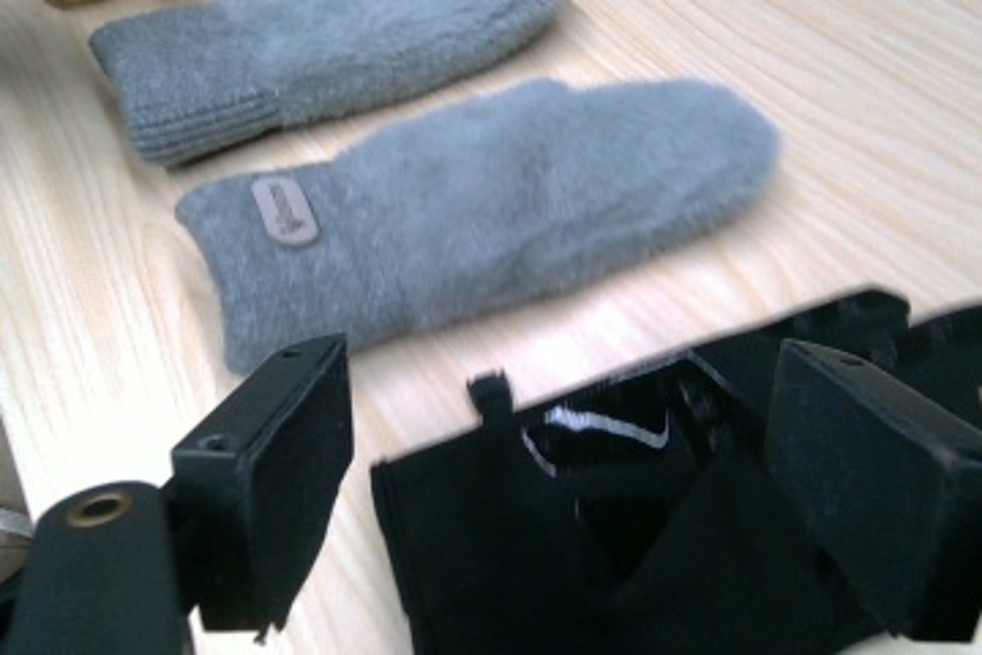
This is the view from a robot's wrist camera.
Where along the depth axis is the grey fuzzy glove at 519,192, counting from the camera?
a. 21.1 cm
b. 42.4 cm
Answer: a. 21.1 cm
